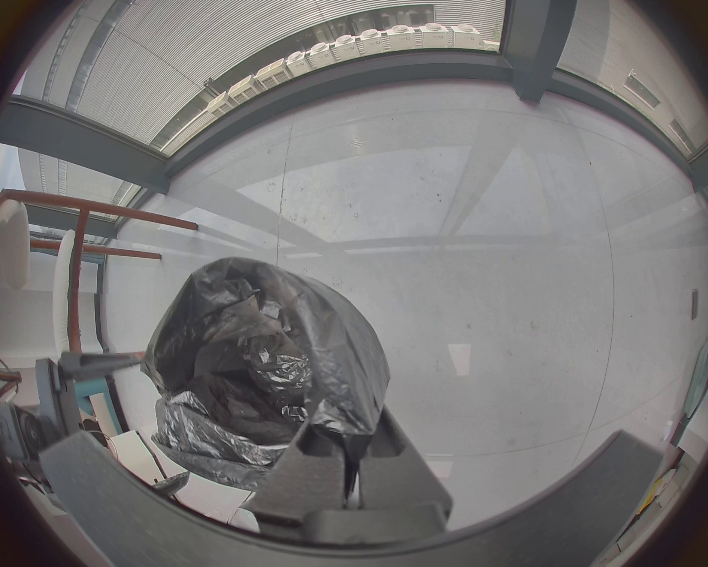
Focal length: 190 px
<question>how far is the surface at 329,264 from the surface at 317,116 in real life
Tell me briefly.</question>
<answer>About 42.9 centimeters, straight-line.</answer>
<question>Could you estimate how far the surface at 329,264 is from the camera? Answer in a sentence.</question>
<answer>Its depth is about 40.4 centimeters.</answer>
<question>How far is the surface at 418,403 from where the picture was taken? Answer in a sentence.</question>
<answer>The surface at 418,403 sits about 33.7 centimeters away.</answer>
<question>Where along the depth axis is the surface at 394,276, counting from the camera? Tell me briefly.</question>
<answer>Estimated at 36.3 centimeters.</answer>
